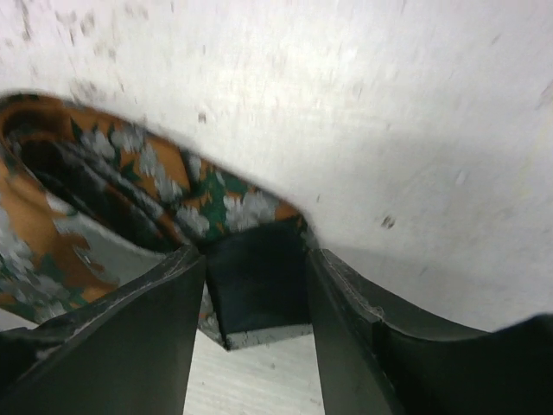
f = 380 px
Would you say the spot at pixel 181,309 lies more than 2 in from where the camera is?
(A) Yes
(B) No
(A)
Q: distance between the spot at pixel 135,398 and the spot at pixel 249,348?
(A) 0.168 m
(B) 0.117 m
(B)
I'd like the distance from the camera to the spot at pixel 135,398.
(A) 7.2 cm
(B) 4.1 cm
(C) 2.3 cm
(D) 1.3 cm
(A)
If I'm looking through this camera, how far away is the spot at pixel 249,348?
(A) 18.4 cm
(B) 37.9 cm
(A)
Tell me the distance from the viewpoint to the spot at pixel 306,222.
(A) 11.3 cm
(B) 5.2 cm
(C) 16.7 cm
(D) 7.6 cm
(C)
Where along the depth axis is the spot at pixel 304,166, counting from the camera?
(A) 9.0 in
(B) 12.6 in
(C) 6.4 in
(C)
